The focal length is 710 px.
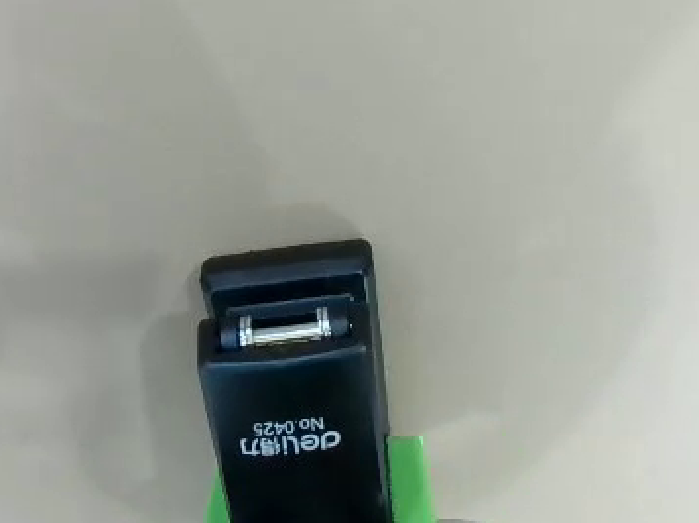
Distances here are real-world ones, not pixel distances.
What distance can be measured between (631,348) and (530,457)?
0.04 meters

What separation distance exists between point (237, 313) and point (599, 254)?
3.01 inches

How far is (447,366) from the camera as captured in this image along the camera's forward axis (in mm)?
154

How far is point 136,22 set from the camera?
0.11 m

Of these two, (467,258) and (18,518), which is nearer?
(467,258)

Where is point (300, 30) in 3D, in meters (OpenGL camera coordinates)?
(-0.008, 0.039, -0.115)

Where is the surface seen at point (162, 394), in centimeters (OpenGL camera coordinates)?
(-4.1, -2.9, -15.2)

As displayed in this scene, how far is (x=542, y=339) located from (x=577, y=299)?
0.039ft

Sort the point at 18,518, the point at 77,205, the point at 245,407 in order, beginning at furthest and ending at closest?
the point at 18,518 → the point at 77,205 → the point at 245,407

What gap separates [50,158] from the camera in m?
0.12

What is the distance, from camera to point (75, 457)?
0.16 m

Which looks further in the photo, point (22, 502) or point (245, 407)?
point (22, 502)

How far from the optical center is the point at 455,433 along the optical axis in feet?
0.54

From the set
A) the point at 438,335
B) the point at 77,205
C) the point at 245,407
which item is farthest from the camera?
the point at 438,335

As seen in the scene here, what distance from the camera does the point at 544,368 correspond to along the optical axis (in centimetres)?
15.7

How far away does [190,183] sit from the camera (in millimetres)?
127

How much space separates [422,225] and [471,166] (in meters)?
0.01

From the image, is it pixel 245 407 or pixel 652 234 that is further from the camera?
pixel 652 234

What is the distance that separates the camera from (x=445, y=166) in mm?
130

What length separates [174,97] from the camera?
0.12 metres

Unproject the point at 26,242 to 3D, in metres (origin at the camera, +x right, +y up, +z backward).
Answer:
(-0.063, 0.004, -0.130)

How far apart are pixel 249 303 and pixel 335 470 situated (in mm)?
30
